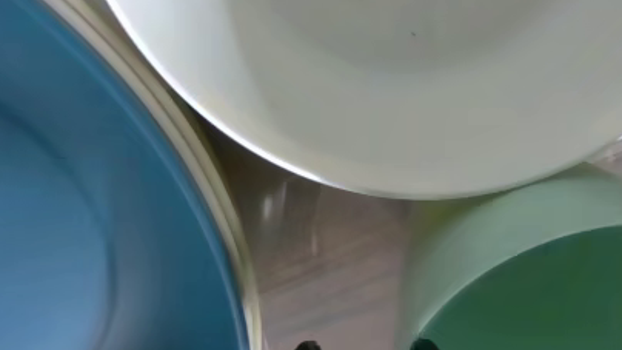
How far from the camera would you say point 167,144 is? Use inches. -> Approximately 3.7in
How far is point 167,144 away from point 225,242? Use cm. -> Approximately 2.3cm
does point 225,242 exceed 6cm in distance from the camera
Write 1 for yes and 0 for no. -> 1
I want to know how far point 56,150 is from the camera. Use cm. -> Approximately 14.1cm
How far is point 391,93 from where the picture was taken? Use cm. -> Approximately 12.0cm
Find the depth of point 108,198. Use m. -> Approximately 0.140m
